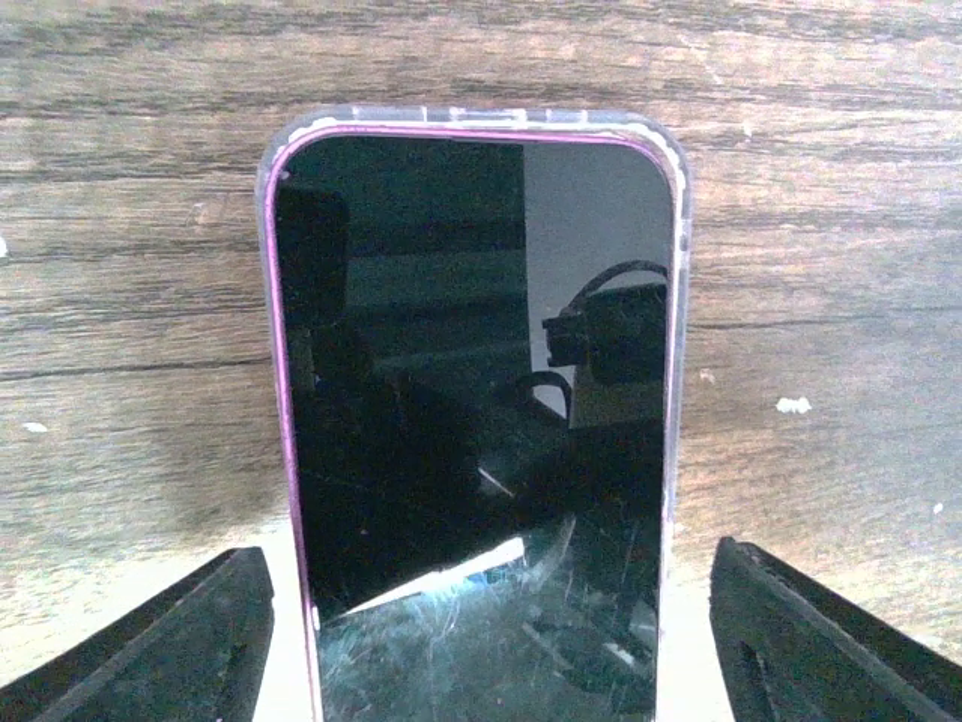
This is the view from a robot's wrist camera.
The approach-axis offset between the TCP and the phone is 3 cm.
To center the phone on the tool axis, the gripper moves 0 cm to the left and 4 cm up.
